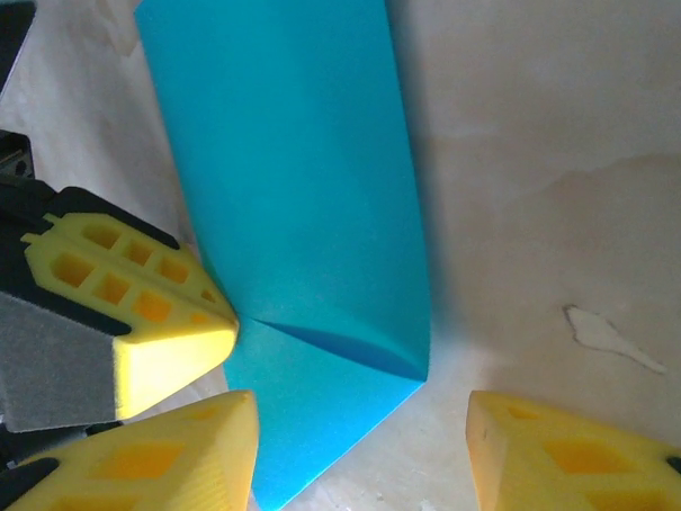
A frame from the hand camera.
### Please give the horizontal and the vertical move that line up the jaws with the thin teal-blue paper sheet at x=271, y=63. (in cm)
left 2.1 cm, up 6.6 cm

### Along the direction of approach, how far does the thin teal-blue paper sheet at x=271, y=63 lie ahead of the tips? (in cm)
4.2 cm

